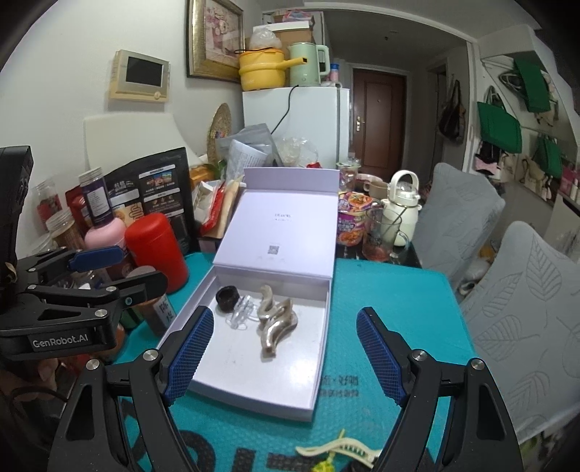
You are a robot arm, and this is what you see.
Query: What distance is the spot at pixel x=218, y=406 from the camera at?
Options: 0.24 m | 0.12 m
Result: 0.24 m
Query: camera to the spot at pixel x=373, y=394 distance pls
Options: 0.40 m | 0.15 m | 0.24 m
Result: 0.24 m
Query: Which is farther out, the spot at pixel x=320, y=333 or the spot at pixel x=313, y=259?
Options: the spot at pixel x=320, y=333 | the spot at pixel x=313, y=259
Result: the spot at pixel x=313, y=259
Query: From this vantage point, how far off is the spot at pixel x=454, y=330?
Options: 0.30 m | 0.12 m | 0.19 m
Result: 0.30 m
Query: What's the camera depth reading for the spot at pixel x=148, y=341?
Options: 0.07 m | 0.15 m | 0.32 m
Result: 0.32 m
